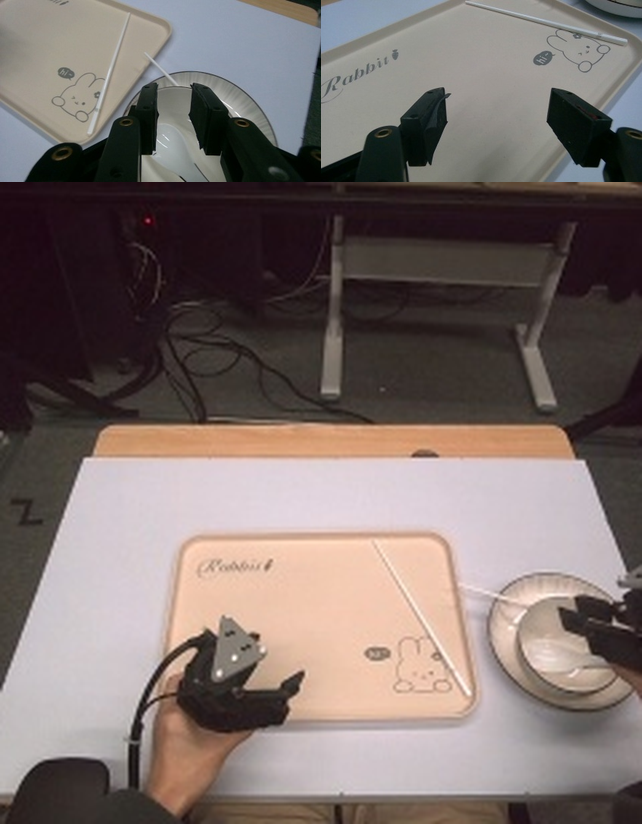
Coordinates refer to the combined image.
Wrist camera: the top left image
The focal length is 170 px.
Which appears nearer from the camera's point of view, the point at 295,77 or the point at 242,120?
the point at 242,120

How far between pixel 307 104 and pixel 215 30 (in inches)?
7.52

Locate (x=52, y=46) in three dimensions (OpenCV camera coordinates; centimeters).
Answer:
(-19.4, -8.0, 29.5)

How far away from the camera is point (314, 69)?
0.28 metres

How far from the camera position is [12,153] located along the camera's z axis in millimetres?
213

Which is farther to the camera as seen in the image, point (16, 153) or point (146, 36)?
point (146, 36)

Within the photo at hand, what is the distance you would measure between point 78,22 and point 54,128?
212 millimetres

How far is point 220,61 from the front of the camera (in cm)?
28.2

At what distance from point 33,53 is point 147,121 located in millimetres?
313

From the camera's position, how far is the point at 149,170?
0.19m

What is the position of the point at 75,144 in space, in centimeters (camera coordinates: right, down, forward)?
(-3.2, 2.1, 6.3)

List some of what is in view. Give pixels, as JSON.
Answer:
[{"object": "white spoon", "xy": [173, 149]}]

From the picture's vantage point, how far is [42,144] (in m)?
0.22

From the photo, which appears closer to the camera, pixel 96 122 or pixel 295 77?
pixel 96 122

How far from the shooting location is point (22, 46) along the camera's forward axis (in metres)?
0.30

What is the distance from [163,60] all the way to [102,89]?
11.1cm

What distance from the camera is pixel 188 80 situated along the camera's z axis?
9.27 inches

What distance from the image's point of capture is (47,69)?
0.27 m
